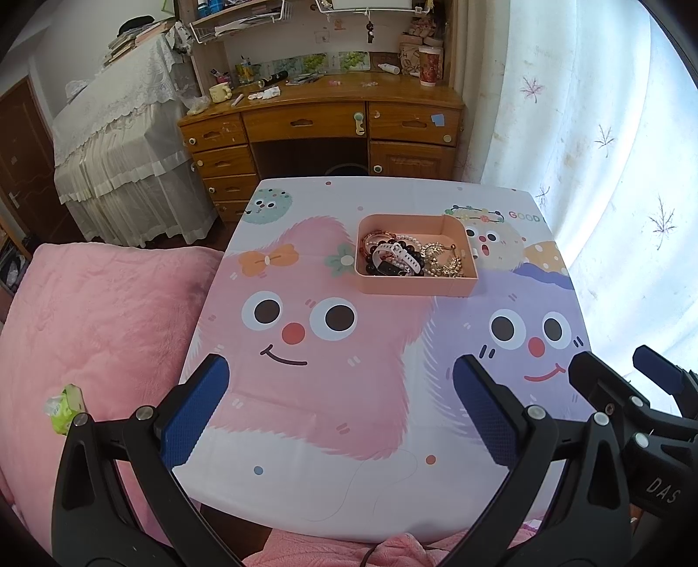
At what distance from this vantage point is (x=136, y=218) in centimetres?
130.2

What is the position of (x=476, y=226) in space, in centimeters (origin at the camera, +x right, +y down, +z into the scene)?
(26.6, -9.3, 47.9)

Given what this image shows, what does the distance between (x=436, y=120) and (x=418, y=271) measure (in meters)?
0.74

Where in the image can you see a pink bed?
(100, 314)

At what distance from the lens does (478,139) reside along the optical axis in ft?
2.20

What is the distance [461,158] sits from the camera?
2.924 feet

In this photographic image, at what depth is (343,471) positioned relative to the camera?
264 millimetres

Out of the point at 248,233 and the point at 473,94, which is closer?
the point at 248,233

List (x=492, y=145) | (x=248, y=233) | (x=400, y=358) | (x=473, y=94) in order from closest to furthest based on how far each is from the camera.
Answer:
(x=400, y=358) → (x=248, y=233) → (x=492, y=145) → (x=473, y=94)

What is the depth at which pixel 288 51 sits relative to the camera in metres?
1.06

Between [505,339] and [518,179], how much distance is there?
1.529 feet

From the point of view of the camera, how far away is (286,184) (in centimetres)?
60.4

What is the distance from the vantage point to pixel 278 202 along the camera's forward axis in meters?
0.57

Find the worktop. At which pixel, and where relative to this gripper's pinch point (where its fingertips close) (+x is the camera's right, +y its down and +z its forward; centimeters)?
[306,480], offset (-4.5, 22.3, 12.8)

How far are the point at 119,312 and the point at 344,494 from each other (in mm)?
751

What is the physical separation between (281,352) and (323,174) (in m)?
1.26

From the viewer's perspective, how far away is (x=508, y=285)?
39.5 cm

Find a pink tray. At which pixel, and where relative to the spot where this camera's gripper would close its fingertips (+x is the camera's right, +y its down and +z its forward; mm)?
(415, 286), offset (107, -16, 251)

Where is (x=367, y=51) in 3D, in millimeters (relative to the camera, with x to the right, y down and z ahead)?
(134, -1145, 1031)

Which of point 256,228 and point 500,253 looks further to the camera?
point 256,228
